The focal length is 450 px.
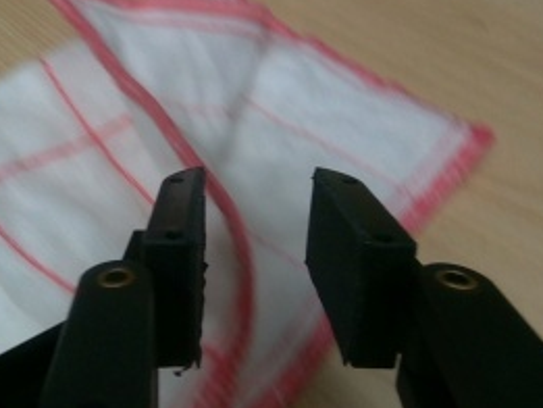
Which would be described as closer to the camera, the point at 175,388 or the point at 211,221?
the point at 175,388

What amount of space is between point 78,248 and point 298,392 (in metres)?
0.08

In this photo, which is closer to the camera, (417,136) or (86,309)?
(86,309)

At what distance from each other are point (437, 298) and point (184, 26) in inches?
6.59

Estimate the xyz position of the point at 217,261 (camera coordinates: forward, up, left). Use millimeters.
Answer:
(145, -18, 18)

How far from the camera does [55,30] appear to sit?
0.19m

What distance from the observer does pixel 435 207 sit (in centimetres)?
16.4

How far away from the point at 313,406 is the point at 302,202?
64 millimetres

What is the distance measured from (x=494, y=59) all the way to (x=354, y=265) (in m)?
0.16

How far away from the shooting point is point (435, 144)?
175mm

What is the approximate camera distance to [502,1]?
0.22m

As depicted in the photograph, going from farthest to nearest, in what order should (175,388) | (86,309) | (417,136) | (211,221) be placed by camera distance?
(417,136), (211,221), (175,388), (86,309)

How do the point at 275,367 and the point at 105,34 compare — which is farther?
the point at 105,34

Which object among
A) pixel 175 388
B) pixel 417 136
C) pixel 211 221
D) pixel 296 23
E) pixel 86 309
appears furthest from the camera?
pixel 296 23

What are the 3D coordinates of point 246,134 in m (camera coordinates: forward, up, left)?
(0.170, 0.026, 0.010)

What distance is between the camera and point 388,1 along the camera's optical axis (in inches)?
8.45

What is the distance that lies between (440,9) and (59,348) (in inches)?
8.63

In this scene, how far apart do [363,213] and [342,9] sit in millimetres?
154

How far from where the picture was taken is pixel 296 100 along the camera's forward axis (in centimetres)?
18.0

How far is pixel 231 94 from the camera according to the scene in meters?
0.18

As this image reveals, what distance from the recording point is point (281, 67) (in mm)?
187

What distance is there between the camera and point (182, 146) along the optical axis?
0.539ft

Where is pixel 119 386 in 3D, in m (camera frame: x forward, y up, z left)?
(0.051, -0.021, 0.017)
